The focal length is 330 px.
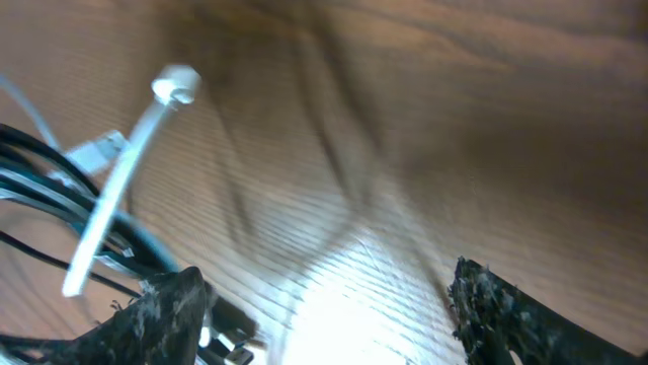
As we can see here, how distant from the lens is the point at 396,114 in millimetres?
173

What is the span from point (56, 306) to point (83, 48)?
217 millimetres

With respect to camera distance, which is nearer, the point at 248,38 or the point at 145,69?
the point at 248,38

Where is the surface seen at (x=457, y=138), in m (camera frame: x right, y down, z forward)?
(0.067, -0.021, 0.162)

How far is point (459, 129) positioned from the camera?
162 mm

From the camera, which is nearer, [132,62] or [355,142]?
[355,142]

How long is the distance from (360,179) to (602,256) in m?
0.111

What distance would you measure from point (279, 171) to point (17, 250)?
10.91 inches

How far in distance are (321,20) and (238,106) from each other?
0.073m

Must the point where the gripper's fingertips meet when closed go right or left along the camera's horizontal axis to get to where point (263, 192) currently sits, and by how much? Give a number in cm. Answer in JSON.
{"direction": "left", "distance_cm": 3.5}

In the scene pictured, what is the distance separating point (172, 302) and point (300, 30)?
0.167 metres

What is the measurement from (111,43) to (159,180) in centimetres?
12.2

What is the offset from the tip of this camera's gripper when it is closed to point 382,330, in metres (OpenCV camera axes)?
(0.032, 0.043, 0.077)

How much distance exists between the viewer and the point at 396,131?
0.567 feet

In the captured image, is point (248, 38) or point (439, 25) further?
point (248, 38)

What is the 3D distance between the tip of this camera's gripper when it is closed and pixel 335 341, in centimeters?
10.2

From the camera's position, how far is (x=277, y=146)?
0.199m

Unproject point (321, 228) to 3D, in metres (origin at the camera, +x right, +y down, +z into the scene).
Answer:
(0.000, 0.027, 0.187)

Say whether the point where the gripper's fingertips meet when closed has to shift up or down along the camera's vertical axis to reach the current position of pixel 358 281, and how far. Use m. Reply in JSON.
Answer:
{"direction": "down", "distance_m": 0.019}

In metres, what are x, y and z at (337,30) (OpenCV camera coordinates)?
(0.009, -0.086, 0.187)

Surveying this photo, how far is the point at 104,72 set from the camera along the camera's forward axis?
25.9cm

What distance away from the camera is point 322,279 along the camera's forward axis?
185 mm

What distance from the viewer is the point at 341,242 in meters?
0.182

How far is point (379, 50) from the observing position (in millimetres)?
178

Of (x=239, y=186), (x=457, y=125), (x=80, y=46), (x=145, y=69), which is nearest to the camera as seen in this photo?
(x=457, y=125)

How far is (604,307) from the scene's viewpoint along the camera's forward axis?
0.138m

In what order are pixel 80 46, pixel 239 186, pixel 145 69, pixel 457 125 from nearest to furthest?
1. pixel 457 125
2. pixel 239 186
3. pixel 145 69
4. pixel 80 46
